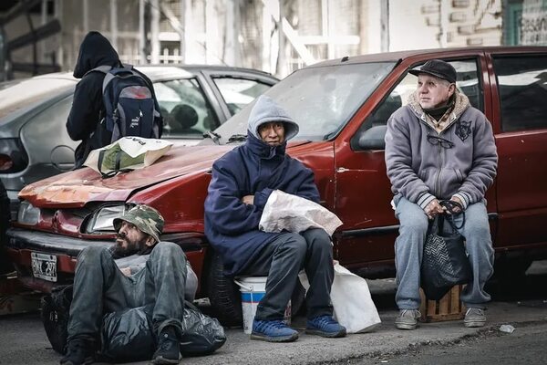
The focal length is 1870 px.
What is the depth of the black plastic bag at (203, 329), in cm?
1020.3
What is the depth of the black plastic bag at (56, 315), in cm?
1017.2
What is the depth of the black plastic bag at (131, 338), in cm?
991.2
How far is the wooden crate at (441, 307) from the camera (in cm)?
1175.8
